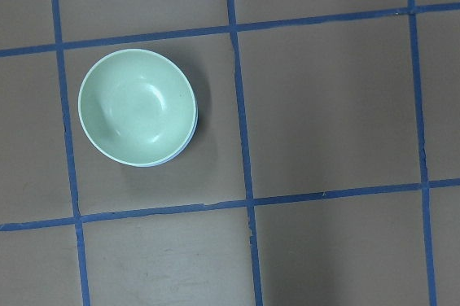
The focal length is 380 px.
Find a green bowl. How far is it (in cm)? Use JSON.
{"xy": [136, 99], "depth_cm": 50.9}
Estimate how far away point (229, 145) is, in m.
0.52
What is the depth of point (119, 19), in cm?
52.0
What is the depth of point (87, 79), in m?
0.45
